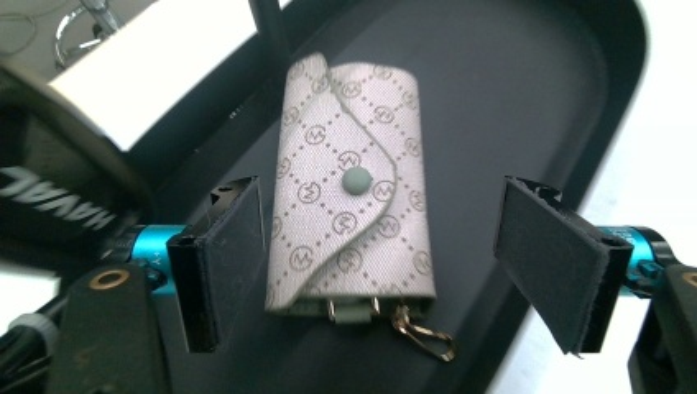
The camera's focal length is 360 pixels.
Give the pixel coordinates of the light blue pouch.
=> No light blue pouch in view, so I can't say.
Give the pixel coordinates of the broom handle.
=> I can't see the broom handle here.
